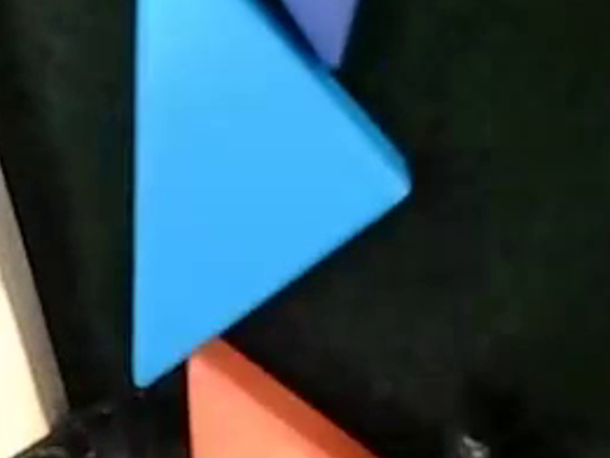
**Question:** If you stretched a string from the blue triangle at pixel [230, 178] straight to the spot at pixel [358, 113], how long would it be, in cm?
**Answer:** 1.3 cm

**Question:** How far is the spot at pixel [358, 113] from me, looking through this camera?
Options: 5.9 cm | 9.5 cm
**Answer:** 9.5 cm

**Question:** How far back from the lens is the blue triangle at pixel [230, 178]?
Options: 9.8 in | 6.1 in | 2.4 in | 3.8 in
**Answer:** 3.8 in

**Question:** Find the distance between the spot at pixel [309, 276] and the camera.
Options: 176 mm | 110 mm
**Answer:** 110 mm

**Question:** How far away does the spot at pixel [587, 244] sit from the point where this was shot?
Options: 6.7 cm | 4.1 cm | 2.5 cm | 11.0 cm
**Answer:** 11.0 cm

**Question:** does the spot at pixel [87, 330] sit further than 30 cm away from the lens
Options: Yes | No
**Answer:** No

